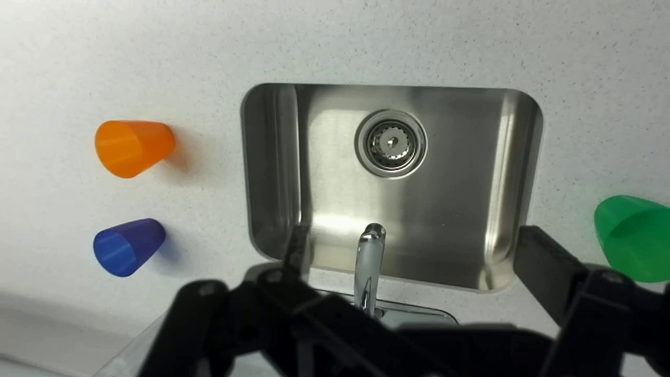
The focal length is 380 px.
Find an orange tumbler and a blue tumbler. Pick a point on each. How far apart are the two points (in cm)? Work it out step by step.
Orange tumbler: at (131, 146), depth: about 50.3 cm
Blue tumbler: at (130, 245), depth: about 55.6 cm
Gap in the image plane: about 14.1 cm
Depth gap = 55.6 - 50.3 = 5.3 cm
Total distance = sqrt(gap in the image plane^2 + depth gap^2) = sqrt(14.1^2 + 5.3^2) = 15.1 cm
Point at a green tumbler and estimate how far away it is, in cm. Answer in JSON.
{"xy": [636, 240], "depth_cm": 40.0}
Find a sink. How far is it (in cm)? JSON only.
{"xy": [466, 172], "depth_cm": 61.7}
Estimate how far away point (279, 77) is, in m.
0.498
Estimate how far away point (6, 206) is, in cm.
71.9
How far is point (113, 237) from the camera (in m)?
0.562
